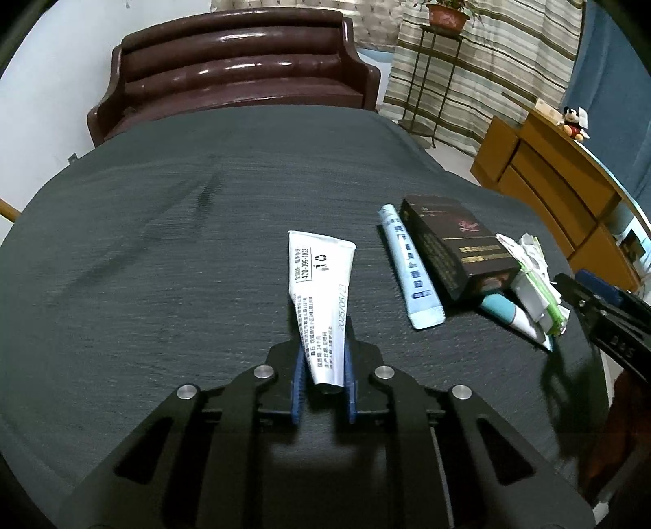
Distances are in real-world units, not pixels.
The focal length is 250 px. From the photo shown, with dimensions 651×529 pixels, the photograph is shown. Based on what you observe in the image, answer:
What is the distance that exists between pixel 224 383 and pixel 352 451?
71 millimetres

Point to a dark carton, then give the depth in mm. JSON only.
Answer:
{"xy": [456, 244], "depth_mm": 142}

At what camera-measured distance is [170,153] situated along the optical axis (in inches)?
10.03

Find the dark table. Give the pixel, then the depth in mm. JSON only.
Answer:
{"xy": [163, 244], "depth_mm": 155}

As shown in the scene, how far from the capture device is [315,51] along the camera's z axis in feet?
4.60

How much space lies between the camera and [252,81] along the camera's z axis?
135.2 centimetres

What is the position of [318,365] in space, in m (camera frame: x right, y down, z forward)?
(-0.003, 0.037, 0.086)

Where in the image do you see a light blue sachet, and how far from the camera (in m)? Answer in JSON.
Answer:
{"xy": [411, 269], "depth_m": 0.153}

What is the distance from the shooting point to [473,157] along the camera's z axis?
1.68 meters

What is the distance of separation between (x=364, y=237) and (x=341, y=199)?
43 millimetres

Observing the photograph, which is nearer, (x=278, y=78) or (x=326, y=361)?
(x=326, y=361)

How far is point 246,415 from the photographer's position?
0.06 metres

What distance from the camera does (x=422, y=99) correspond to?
1541 millimetres

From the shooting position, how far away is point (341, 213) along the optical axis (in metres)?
0.19

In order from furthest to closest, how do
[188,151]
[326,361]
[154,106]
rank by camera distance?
[154,106] → [188,151] → [326,361]

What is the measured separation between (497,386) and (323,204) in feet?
0.60

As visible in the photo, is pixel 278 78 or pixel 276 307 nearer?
pixel 276 307

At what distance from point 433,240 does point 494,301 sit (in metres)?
0.06

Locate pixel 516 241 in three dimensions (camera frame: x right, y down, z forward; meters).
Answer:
(0.190, -0.023, 0.200)

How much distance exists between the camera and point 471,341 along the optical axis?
13.6 centimetres

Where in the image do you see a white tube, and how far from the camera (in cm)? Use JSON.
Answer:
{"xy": [322, 293], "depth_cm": 10.9}
